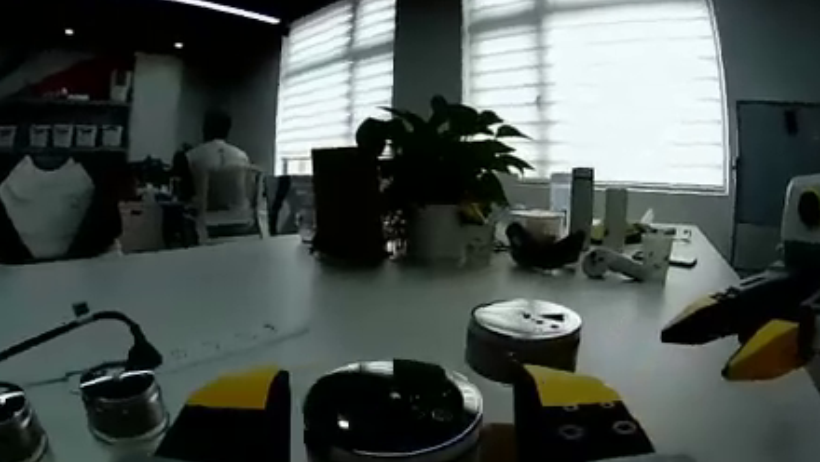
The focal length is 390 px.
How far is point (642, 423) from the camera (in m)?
0.226
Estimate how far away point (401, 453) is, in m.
0.078
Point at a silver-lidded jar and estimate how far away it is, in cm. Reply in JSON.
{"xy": [122, 399], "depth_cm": 12.4}
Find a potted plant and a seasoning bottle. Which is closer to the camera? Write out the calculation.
Potted plant: at (440, 185), depth ≈ 83.7 cm
Seasoning bottle: at (390, 427), depth ≈ 8.8 cm
Compare the depths: 8.8 < 83.7
Closer: seasoning bottle
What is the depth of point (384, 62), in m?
3.234
